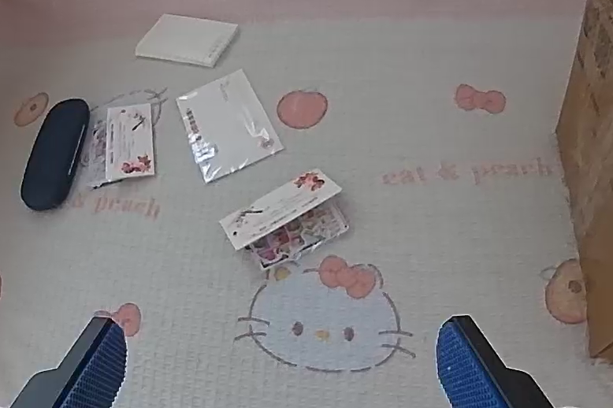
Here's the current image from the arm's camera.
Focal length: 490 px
Find any sticker packets and give the pixel.
(288, 220)
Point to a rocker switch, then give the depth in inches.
I can't tell, because I don't see any rocker switch.
